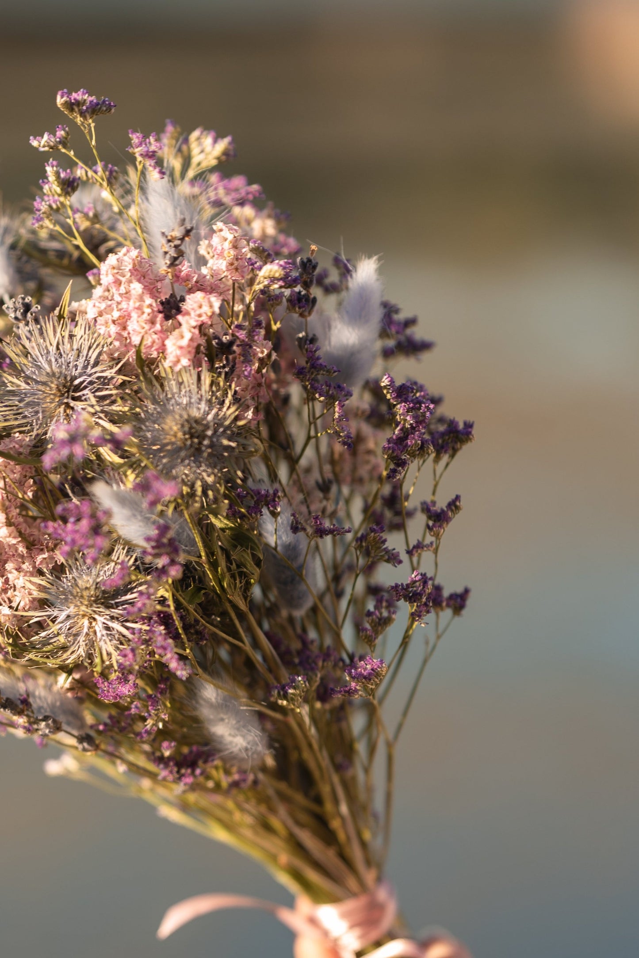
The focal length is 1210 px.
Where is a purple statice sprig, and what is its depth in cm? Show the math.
Location: (325, 388)
Edge pixels: (301, 334), (352, 447)
Size in the image = √((352 − 301)² + (447 − 334)²) = 124 px
Actual size ≈ 3.8 cm
Depth = focal length × actual size ÷ size in the image = 1210 × 3.8 ÷ 124 = 37.1 cm
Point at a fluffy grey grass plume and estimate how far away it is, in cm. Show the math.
Location: (350, 326)
Edge pixels: (335, 379), (370, 257)
Size in the image = √((370 − 335)² + (379 − 257)²) = 127 px
Actual size ≈ 4.1 cm
Depth = focal length × actual size ÷ size in the image = 1210 × 4.1 ÷ 127 = 39.1 cm
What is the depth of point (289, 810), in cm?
45.3
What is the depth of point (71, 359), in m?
0.350
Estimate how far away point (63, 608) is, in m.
0.358
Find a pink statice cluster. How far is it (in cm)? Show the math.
Location: (145, 310)
Edge pixels: (93, 292), (220, 326)
Size in the image = √((220 − 93)² + (326 − 292)²) = 131 px
Actual size ≈ 3.8 cm
Depth = focal length × actual size ÷ size in the image = 1210 × 3.8 ÷ 131 = 35.1 cm
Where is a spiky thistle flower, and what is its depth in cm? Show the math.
Location: (193, 428)
Edge pixels: (158, 381), (227, 474)
Size in the image = √((227 − 158)² + (474 − 381)²) = 116 px
Actual size ≈ 3.3 cm
Depth = focal length × actual size ÷ size in the image = 1210 × 3.3 ÷ 116 = 34.4 cm
